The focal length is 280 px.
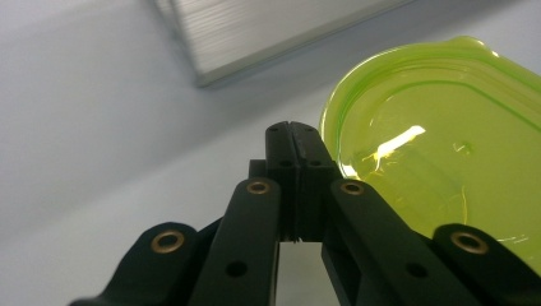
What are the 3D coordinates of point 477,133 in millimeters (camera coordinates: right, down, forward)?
(123, -12, 163)

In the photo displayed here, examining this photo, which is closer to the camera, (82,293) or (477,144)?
(82,293)

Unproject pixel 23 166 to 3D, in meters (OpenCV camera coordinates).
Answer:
(-0.150, 0.008, 0.167)

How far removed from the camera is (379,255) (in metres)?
0.054

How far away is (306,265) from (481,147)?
0.402 feet

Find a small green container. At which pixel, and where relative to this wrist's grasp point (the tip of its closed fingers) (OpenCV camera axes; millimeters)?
(440,166), offset (86, 5, 43)

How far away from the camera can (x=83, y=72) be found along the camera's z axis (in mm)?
205

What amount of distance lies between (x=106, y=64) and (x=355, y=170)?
0.641 feet

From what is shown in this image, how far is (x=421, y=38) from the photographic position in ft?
0.712

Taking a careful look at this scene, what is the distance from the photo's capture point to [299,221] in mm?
87

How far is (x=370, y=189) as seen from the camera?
0.078 m

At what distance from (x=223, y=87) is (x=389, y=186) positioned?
12.5 centimetres

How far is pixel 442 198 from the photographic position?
0.144 m

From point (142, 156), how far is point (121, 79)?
7.0 cm

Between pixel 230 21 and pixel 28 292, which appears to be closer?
pixel 28 292

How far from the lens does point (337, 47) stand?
0.213 metres

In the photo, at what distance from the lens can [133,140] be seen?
6.84 inches

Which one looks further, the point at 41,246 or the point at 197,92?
the point at 197,92
